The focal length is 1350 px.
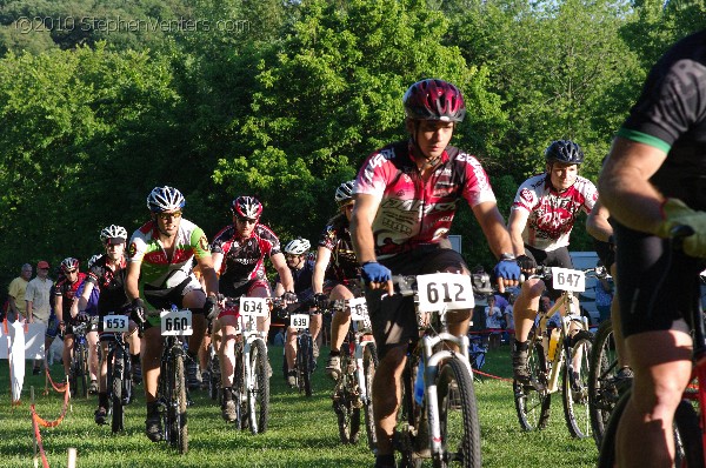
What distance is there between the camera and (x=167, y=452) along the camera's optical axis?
997 centimetres

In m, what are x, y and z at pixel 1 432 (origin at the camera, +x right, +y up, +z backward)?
(-3.25, -1.84, -12.46)

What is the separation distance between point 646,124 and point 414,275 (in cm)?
303

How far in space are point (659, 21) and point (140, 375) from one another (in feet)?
124

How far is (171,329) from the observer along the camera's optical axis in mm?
10086

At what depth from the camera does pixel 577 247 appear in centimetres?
4812

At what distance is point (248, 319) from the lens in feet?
38.3

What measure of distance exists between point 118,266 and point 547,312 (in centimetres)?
581

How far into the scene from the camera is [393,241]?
7160 millimetres

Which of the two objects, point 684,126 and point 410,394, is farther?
point 410,394

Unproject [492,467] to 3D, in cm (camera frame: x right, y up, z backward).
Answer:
(85, -143, -823)

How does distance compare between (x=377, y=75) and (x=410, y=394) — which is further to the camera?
(x=377, y=75)

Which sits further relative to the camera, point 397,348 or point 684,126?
point 397,348

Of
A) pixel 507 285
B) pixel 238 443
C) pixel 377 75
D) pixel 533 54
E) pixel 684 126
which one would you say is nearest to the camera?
pixel 684 126

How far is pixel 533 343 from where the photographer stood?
10461mm

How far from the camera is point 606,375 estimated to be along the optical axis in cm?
780

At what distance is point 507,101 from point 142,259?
1837 inches

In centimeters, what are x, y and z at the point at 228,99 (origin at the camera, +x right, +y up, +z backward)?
(-429, 466, -4653)

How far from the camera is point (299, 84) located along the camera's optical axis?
4600 centimetres

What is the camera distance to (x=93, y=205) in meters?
48.7

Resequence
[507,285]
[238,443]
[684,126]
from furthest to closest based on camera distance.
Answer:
[238,443] > [507,285] > [684,126]

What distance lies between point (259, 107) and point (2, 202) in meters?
17.5

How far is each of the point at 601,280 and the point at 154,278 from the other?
3.56 meters
